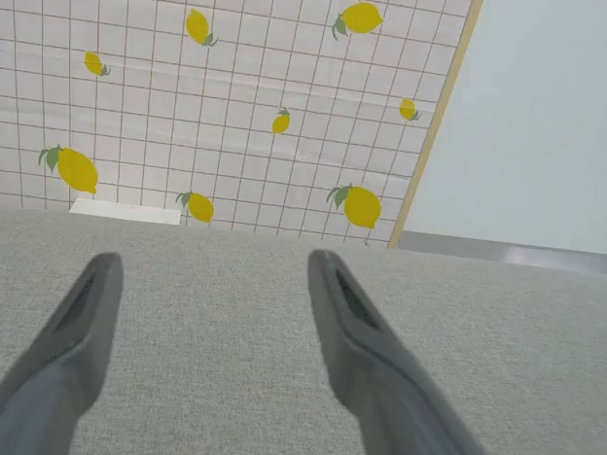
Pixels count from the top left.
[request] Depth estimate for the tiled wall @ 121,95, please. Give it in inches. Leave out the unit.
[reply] 32.6
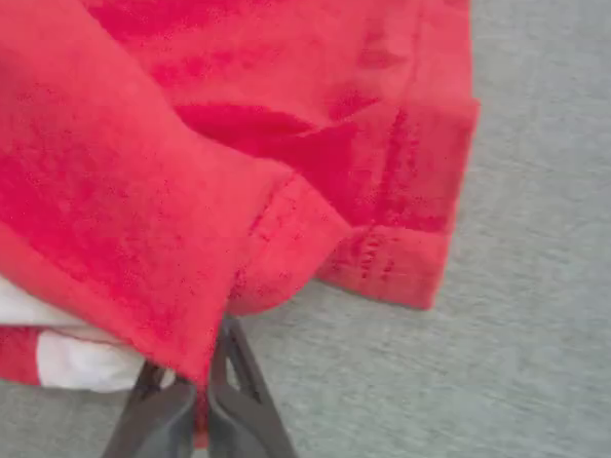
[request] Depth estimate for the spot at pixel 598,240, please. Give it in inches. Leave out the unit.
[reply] 6.2
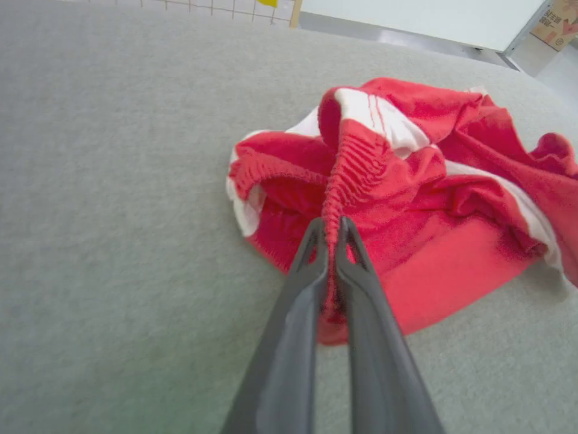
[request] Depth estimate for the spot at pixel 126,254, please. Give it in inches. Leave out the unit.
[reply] 5.0
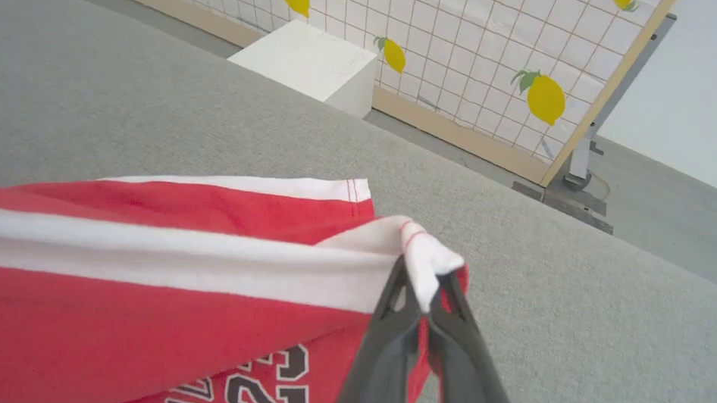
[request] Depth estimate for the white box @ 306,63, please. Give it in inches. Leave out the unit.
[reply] 31.6
